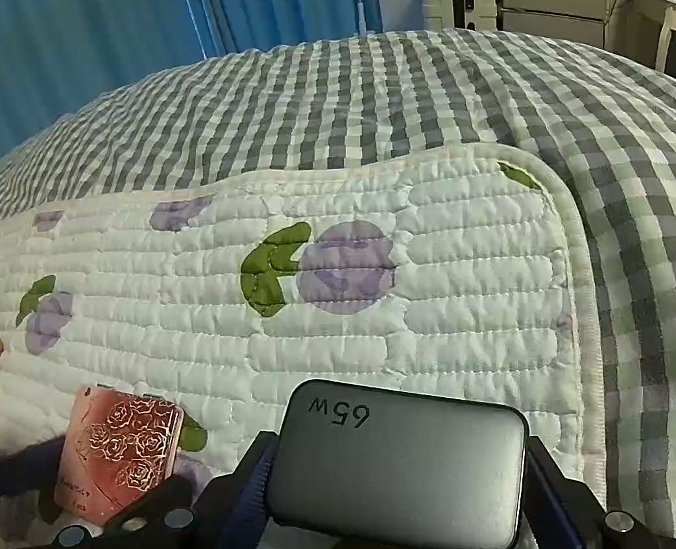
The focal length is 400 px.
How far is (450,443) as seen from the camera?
8.8 centimetres

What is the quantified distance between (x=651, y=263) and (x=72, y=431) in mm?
258

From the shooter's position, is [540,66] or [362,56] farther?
[362,56]

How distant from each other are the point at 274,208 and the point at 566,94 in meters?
0.170

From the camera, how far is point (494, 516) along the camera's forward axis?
0.246 ft

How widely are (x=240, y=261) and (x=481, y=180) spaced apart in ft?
0.381

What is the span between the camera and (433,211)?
0.546 ft

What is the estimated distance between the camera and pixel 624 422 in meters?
0.094

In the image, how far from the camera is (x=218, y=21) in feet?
5.820

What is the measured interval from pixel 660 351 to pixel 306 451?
0.369ft

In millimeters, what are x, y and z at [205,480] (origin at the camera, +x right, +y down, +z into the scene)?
(-56, 79, 138)

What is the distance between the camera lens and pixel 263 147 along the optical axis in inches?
9.44

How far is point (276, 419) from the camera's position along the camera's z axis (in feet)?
0.479

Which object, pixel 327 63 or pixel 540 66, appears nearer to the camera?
pixel 540 66

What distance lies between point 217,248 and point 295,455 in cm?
12.9

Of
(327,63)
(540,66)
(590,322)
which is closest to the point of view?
(590,322)

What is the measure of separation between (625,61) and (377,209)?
25.2 cm

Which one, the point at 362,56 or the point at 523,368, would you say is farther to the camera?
the point at 362,56

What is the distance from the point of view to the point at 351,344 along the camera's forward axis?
0.152m

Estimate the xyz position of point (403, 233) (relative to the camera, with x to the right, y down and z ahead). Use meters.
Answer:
(0.027, -0.018, 0.167)

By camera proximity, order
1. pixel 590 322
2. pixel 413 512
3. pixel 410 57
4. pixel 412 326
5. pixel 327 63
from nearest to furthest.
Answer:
1. pixel 413 512
2. pixel 590 322
3. pixel 412 326
4. pixel 410 57
5. pixel 327 63

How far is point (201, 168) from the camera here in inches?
9.62

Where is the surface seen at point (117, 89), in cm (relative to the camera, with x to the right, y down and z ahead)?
(-28.5, -24.1, 41.1)
